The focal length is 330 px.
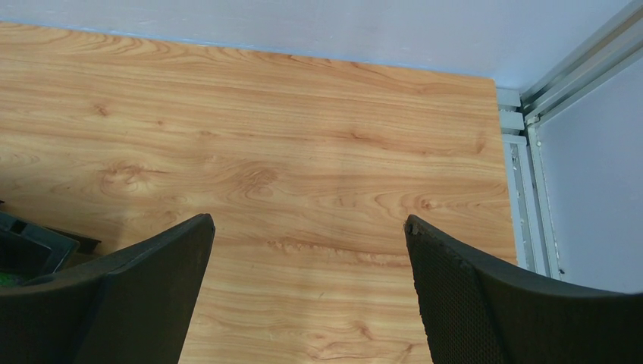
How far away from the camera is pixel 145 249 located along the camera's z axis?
101 mm

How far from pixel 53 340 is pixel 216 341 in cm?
21.2

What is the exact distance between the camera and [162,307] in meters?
0.105

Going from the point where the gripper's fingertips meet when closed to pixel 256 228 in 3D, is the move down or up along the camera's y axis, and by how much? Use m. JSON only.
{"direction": "down", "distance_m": 0.023}

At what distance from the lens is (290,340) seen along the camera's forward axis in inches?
10.10

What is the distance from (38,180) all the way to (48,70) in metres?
0.114

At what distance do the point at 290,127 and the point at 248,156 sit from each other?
0.050 metres

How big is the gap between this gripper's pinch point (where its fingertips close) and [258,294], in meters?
0.145

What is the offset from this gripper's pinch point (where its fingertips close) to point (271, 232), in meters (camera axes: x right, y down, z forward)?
(-0.035, 0.026, 0.134)

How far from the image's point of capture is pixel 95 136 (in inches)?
11.73

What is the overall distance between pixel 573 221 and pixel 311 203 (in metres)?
0.272

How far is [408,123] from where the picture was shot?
0.329 meters

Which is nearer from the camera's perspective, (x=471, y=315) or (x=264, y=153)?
(x=471, y=315)

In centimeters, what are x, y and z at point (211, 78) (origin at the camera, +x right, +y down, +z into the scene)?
(-10.8, -10.2, 32.8)

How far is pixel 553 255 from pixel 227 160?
13.72 inches

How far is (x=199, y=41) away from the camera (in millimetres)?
338

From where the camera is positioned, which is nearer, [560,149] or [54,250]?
[54,250]

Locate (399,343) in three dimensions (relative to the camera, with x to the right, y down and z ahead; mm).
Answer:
(65, 132, 262)

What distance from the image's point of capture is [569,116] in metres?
0.338

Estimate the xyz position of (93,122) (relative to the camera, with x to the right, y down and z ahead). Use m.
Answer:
(-0.210, -0.054, 0.302)

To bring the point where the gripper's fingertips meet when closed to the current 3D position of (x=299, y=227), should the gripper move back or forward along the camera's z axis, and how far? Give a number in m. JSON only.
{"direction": "forward", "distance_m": 0.137}

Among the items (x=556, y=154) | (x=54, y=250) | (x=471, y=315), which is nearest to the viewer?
(x=471, y=315)

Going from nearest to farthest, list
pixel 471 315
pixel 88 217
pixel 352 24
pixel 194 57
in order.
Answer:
pixel 471 315, pixel 88 217, pixel 352 24, pixel 194 57

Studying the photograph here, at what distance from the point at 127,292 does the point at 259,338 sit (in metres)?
0.193

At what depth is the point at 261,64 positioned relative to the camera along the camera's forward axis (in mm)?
338

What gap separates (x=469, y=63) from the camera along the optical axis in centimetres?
34.0

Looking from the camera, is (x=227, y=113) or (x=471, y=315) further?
(x=227, y=113)
